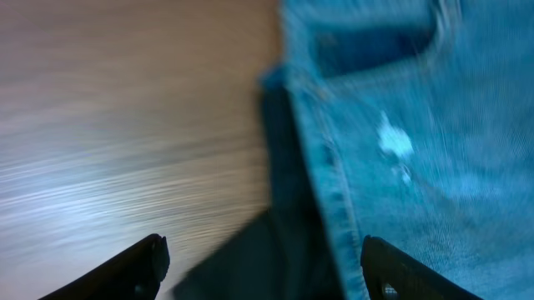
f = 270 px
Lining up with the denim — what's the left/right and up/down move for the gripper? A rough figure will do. 9 cm right, 5 cm up
